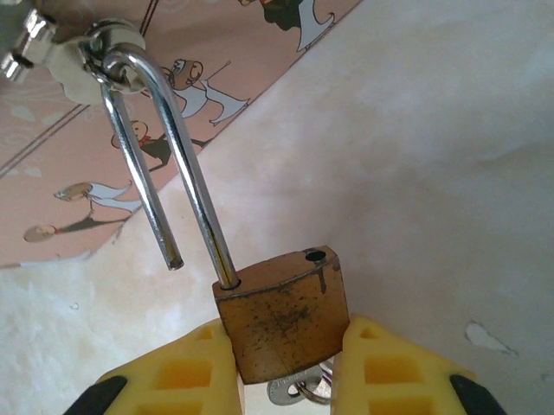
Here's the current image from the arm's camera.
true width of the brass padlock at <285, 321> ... 3 cm.
